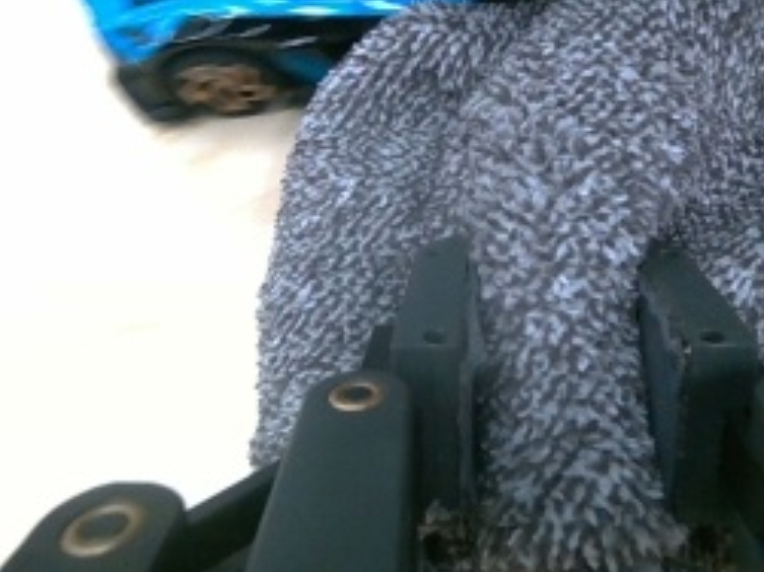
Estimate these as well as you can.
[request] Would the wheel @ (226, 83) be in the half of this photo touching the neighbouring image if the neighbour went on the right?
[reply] No.
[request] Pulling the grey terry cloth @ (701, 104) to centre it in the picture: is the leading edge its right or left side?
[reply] Left.
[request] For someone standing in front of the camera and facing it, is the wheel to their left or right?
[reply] Right.
